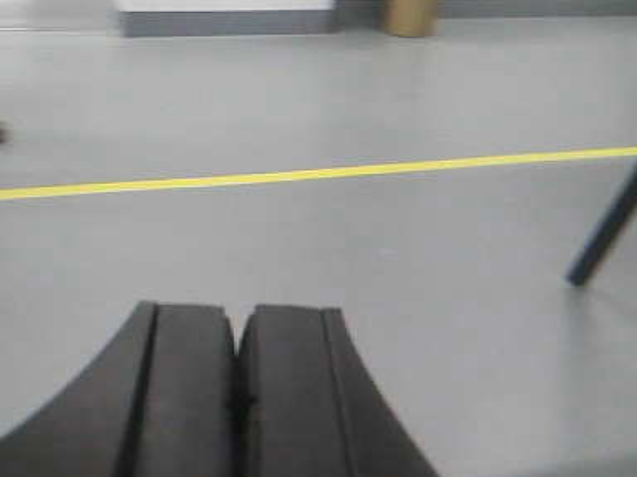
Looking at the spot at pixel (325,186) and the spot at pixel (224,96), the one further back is the spot at pixel (224,96).
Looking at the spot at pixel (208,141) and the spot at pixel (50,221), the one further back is the spot at pixel (208,141).
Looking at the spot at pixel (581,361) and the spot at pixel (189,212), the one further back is the spot at pixel (189,212).
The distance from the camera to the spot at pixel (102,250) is 1.92 metres.
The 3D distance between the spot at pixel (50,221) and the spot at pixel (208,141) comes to 0.74 metres.
